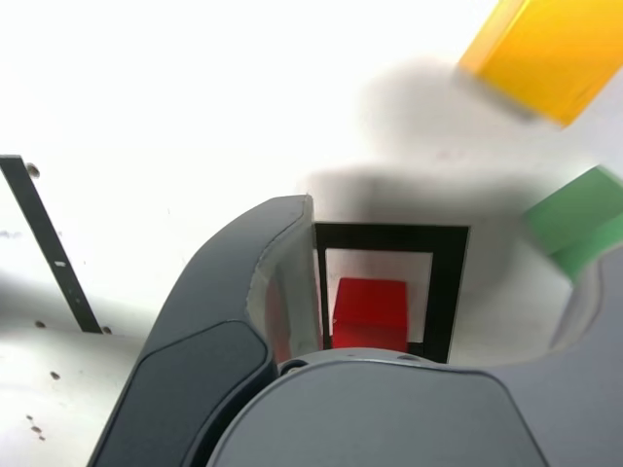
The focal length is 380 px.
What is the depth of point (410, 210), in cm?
20.6
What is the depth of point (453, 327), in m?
0.239
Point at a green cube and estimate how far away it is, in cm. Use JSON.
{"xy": [578, 223], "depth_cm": 16.2}
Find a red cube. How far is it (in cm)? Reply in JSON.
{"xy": [370, 312], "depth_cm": 20.7}
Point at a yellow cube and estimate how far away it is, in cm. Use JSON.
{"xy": [546, 50], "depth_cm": 12.9}
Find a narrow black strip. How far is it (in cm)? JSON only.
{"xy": [44, 243], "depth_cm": 26.8}
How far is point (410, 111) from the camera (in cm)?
18.0
